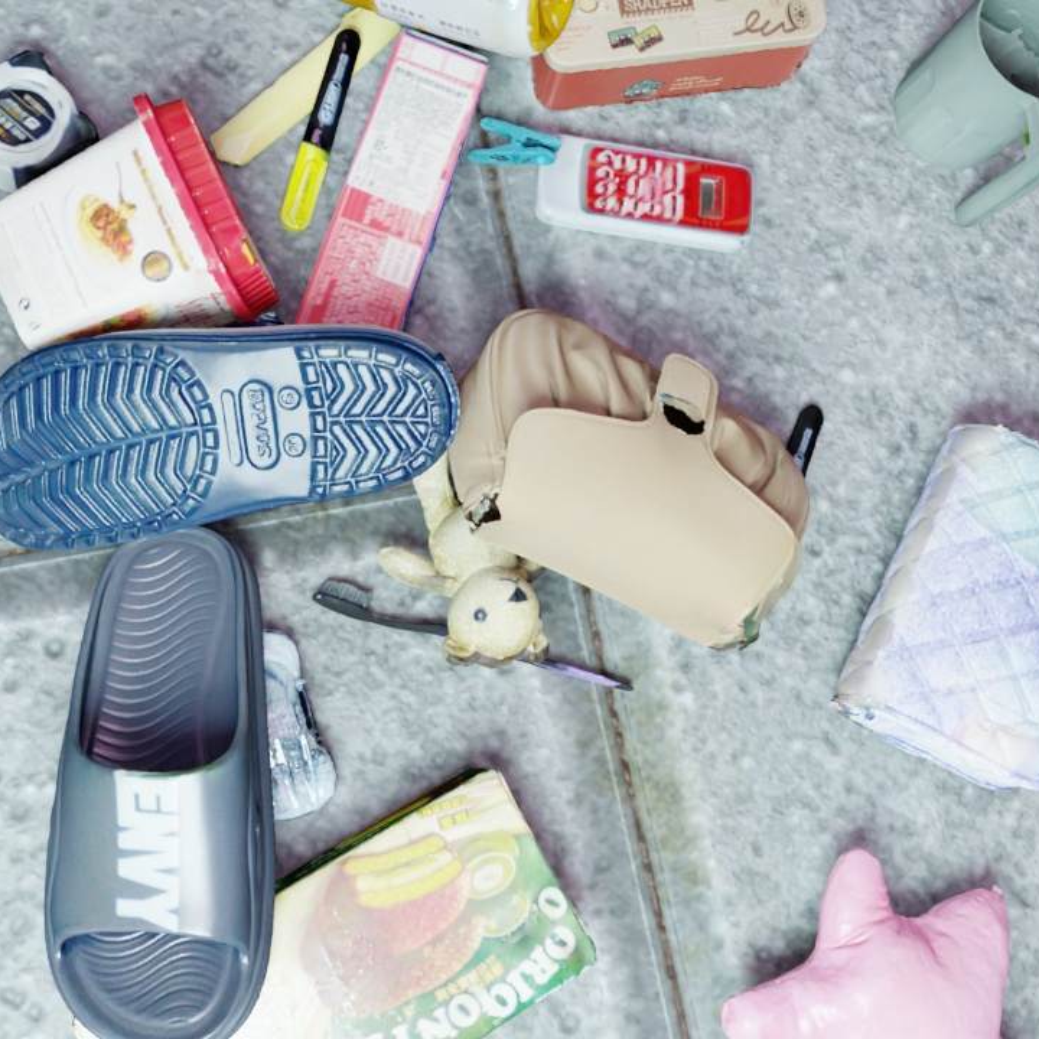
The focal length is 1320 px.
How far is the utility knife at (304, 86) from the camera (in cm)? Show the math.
Edges: (219, 160), (381, 16)
Actual span across the view ≈ 12.7 cm
Span in pixels = √((381 − 219)² + (160 − 16)²) = 217 px
Distance from the camera = focal length × actual span ÷ span in pixels = 1320 × 12.7 ÷ 217 = 77.3 cm
